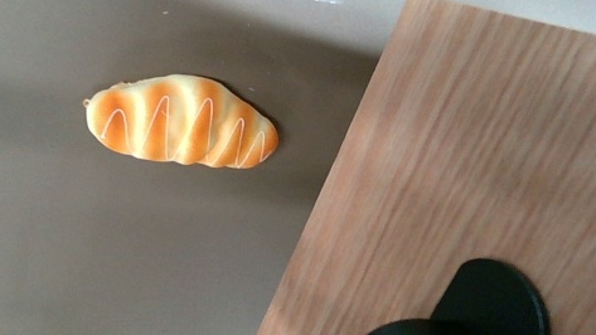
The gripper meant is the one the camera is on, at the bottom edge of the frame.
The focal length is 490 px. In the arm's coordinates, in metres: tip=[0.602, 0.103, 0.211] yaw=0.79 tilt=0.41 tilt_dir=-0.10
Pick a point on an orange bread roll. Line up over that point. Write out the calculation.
Orange bread roll: at (184, 119)
Going straight down, the gripper lands at: (149, 130)
Error right in the image ≈ 0.023 m
Error up in the image ≈ 0.006 m
Image right, in the arm's axes = (cos(yaw), sin(yaw)) = (cos(0.79), sin(0.79)) = (0.704, 0.710)
Image up, in the arm's axes = (-sin(yaw), cos(yaw)) = (-0.710, 0.704)
Move = error right × image right + error up × image up = 0.023 × (0.704, 0.710) + 0.006 × (-0.710, 0.704) = (0.012, 0.021) m
Target = tip + move = (0.602, 0.103) + (0.012, 0.021) = (0.614, 0.124) m
Distance to move = √(0.012² + 0.021²) = 0.024 m
Lined up before moving (within 0.02 m)? 0.024 ≥ 0.02, so no
